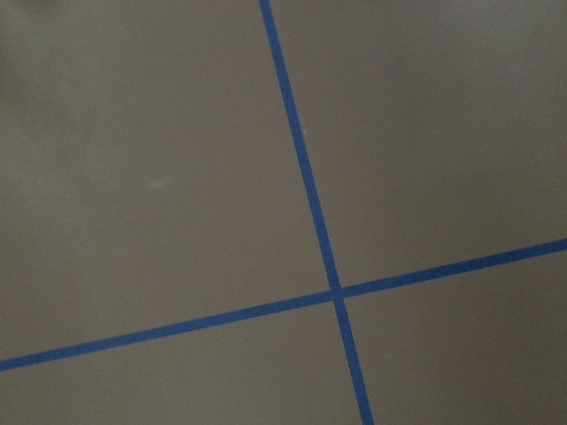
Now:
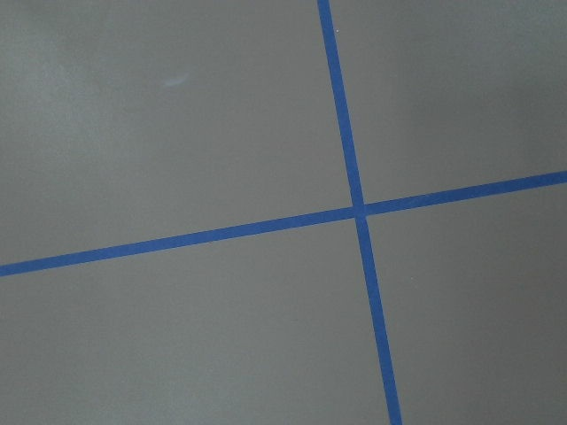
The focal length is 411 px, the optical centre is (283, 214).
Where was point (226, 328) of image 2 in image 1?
[218, 414]
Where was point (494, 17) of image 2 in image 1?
[446, 110]
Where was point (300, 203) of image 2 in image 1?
[281, 289]
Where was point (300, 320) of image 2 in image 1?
[288, 402]
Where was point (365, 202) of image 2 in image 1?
[341, 285]
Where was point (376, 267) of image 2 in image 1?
[356, 347]
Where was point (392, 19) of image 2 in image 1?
[355, 116]
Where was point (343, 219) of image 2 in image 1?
[322, 302]
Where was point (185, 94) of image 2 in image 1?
[169, 193]
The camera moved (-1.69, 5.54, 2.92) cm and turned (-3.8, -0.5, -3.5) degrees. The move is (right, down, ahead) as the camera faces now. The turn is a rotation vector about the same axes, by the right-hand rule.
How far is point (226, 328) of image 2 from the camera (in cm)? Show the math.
Match in image 1: (218, 414)
Lens distortion: small
Without the rotation = (218, 414) rotated by (3.8, 0.5, 3.5) degrees = (213, 377)
Disparity in y = 377 − 328 = 49 px
Pixels from centre = 377 − 214 = 163 px
Depth = (focal length × move down − pixels from centre × move ahead) ÷ disparity = (411 × 5.54 − 163 × 2.92) ÷ 49 = (2276.94 − 475.96) ÷ 49 = 1800.98 ÷ 49 = 36.8 cm
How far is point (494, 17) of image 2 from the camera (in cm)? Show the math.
Match in image 1: (446, 110)
Lens distortion: small
Without the rotation = (446, 110) rotated by (3.8, 0.5, 3.5) degrees = (460, 91)
Disparity in y = 91 − 17 = 74 px
Pixels from centre = 91 − 214 = -123 px
Depth = (focal length × move down − pixels from centre × move ahead) ÷ disparity = (411 × 5.54 − (-123) × 2.92) ÷ 74 = (2276.94 − (-359.16)) ÷ 74 = 2636.1 ÷ 74 = 35.6 cm
